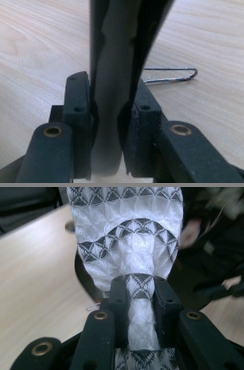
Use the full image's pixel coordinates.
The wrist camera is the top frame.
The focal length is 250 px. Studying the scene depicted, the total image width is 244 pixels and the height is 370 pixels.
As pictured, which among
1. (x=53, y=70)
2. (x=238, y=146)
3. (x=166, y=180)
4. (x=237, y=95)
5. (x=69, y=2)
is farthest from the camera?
(x=69, y=2)

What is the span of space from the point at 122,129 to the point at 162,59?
0.501 feet

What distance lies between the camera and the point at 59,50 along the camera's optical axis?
243 millimetres

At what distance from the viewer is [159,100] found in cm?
20.1

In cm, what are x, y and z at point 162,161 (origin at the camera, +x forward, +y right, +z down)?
(7.7, 1.1, 2.0)

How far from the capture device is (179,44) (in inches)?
9.27

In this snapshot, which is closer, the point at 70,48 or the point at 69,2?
the point at 70,48

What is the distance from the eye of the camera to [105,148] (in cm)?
8.8

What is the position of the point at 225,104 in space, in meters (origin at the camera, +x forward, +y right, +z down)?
(0.197, 0.074, 0.009)

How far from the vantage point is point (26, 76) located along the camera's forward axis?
22.6 centimetres

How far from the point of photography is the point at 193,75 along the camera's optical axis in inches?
8.41

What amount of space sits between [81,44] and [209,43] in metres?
0.118

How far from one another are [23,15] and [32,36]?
47 millimetres

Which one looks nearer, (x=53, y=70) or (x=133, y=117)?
(x=133, y=117)

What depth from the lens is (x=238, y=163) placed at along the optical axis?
0.171 meters

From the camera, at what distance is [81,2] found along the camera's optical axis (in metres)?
0.288

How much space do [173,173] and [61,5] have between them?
0.888ft

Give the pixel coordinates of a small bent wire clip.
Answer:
(171,77)
